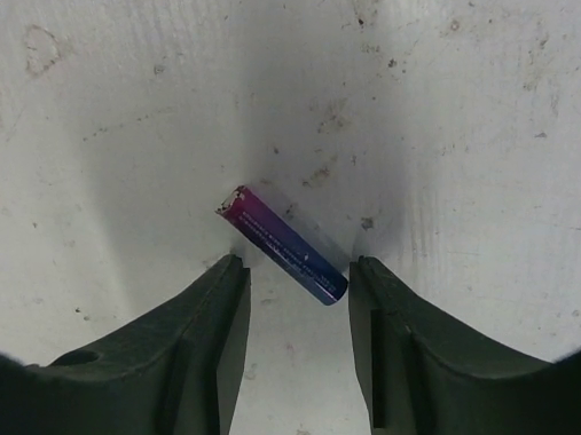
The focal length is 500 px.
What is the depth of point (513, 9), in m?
0.12
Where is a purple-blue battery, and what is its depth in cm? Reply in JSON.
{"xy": [245, 212], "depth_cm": 13.2}
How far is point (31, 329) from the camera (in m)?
0.16
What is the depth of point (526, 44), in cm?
11.9
